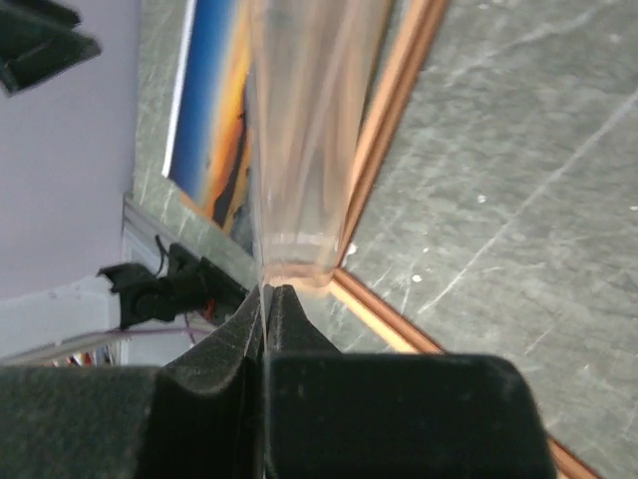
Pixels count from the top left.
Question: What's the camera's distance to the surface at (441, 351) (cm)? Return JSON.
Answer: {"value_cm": 39.5}

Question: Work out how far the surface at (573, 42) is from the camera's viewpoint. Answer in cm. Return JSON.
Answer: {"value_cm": 29.7}

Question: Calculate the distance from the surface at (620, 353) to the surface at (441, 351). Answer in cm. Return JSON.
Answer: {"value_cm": 13.4}

